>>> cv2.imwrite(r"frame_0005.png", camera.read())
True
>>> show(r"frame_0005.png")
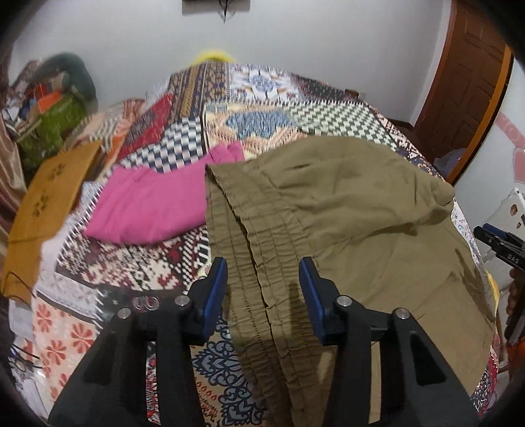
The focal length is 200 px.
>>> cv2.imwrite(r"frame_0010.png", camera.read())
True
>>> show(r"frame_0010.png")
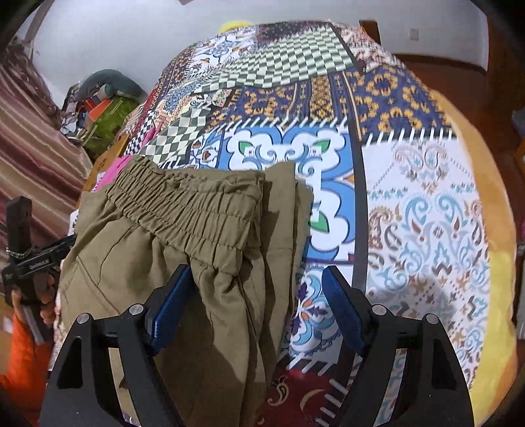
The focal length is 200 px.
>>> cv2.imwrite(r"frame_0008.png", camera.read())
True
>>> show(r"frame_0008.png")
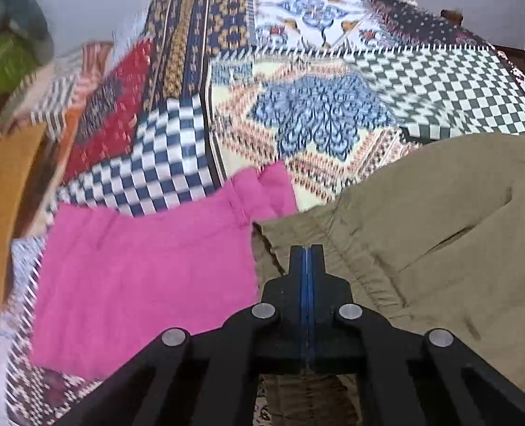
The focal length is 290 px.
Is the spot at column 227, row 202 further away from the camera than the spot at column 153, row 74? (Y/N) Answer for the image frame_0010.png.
N

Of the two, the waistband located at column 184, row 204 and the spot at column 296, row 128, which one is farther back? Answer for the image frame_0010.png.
Between the spot at column 296, row 128 and the waistband located at column 184, row 204, the one that lies farther from the camera is the spot at column 296, row 128.

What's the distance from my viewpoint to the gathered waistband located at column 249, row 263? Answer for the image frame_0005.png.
The gathered waistband located at column 249, row 263 appears at a camera distance of 160 mm.

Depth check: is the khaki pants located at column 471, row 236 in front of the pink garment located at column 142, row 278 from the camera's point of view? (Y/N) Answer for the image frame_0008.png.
Y

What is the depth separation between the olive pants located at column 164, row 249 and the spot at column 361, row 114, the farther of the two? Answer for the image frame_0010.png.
From the camera, the spot at column 361, row 114 is more distant than the olive pants located at column 164, row 249 by 40 mm.

